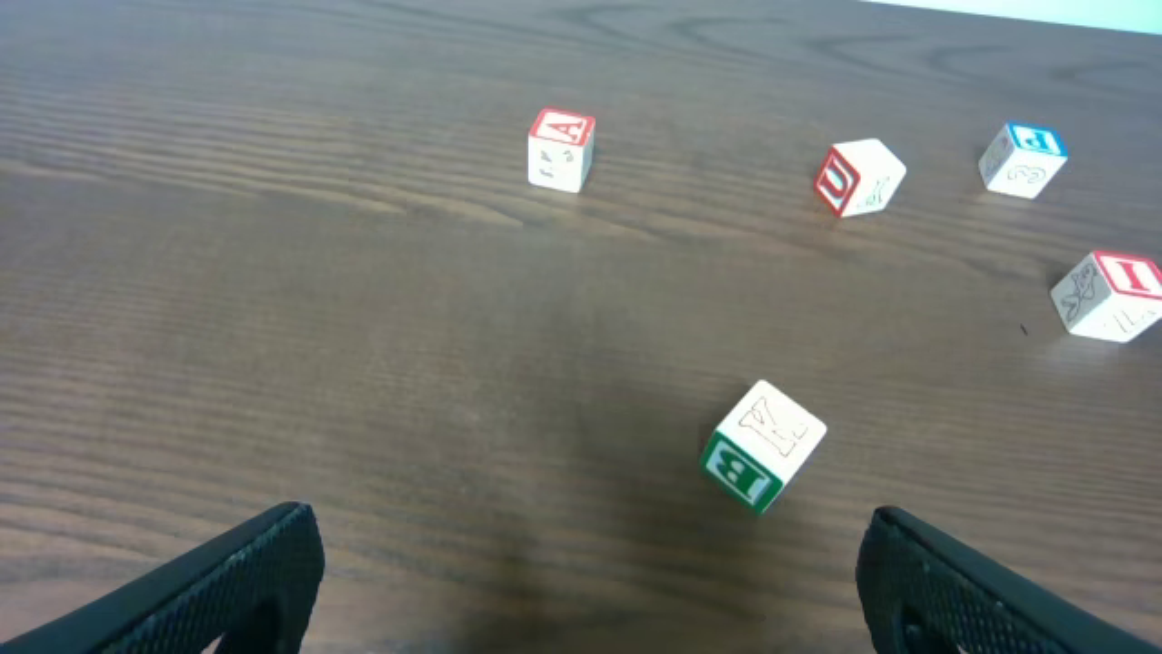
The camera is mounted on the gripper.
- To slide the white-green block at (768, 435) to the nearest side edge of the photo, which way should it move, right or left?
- right
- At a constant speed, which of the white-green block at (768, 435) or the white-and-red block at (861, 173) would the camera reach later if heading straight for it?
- the white-and-red block
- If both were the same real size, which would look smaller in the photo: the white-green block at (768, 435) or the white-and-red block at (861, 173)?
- the white-and-red block
